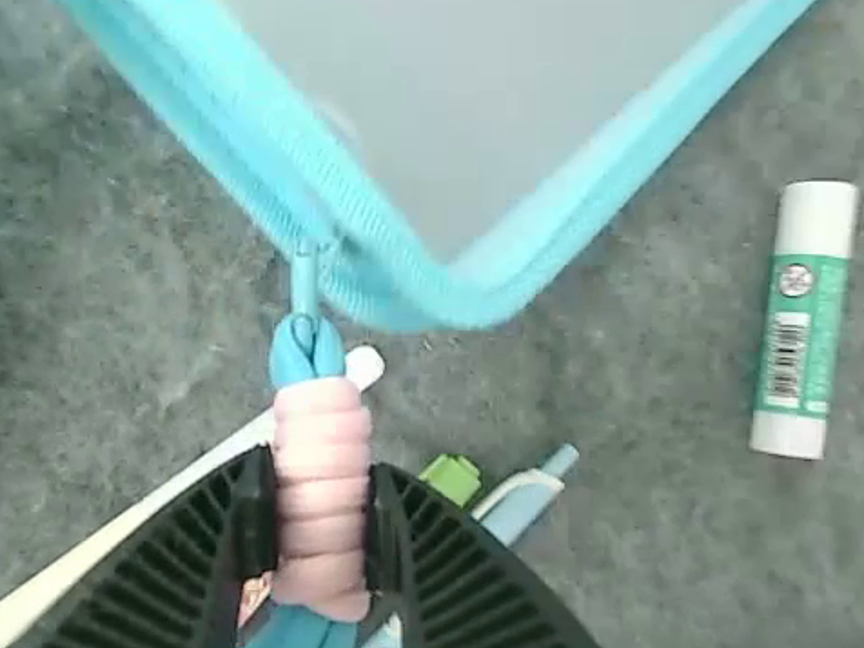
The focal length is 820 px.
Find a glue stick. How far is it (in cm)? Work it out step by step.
Location: (801, 318)
Edge pixels: (784, 456), (822, 179)
Size in the image = sqrt((822 - 784)^2 + (456 - 179)^2) = 280 px
Real size ≈ 8.2 cm
Depth = focal length * real size / size in the image = 820 * 8.2 / 280 = 24.0 cm
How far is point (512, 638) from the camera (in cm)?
9.2
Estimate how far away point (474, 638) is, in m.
0.09
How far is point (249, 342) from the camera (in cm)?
23.9
